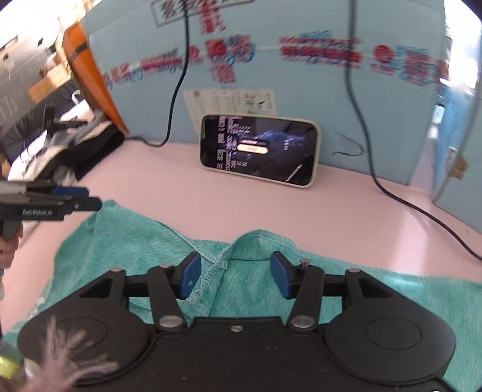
Q: From this photo, how wide is the phone near column 271, row 149?
A: 7.2 centimetres.
Q: Ranking the phone near column 271, row 149 and the teal garment near column 235, row 285 by distance from the camera, which comes out farther?
A: The phone.
